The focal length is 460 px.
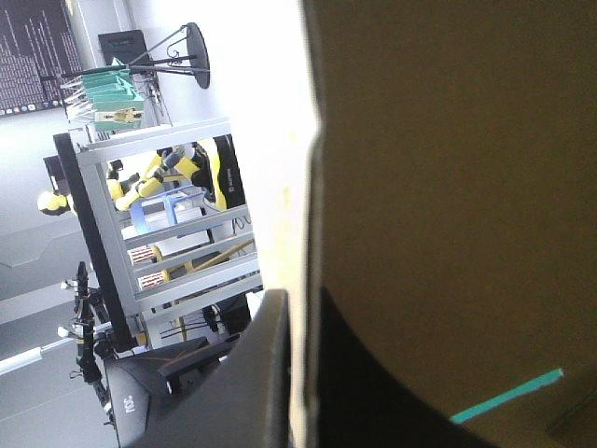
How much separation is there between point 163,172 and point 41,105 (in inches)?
89.98

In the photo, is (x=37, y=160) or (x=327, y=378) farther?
(x=37, y=160)

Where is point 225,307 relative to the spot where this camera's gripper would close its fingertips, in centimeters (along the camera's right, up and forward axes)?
(-30.2, -43.1, 187.9)

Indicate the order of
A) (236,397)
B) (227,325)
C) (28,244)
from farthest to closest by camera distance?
(28,244)
(227,325)
(236,397)

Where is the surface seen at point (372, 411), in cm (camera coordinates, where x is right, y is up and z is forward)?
(1.1, -3.0, 6.6)

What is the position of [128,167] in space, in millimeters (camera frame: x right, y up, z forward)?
(-1190, 239, 3314)

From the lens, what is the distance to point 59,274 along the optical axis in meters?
4.63

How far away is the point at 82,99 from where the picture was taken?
3295mm

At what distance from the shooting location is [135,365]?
1.52 meters

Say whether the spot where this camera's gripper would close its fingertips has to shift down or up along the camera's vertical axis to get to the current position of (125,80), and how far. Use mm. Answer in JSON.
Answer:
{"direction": "up", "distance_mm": 897}

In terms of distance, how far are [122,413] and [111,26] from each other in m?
4.37

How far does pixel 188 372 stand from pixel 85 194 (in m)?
0.65

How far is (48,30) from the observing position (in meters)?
4.60

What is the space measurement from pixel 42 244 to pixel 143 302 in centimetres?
358.2

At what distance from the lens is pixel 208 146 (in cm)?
330.1

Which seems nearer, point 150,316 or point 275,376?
point 275,376

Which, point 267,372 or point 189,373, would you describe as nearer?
point 267,372

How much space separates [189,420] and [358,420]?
23mm

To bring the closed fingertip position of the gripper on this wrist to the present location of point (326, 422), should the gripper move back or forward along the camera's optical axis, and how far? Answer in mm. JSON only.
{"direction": "back", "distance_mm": 56}

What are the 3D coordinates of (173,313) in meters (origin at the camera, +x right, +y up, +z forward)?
(-0.463, -0.428, 1.762)

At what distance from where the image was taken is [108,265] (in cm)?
154.0

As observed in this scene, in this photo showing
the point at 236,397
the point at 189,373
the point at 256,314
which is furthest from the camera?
the point at 189,373

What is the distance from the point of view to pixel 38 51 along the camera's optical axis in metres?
4.60

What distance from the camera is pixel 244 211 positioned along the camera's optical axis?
2.89 meters

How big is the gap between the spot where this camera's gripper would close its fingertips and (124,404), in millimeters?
1485

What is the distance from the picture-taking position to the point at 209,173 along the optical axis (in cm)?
342.7

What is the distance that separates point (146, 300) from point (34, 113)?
379.7 centimetres
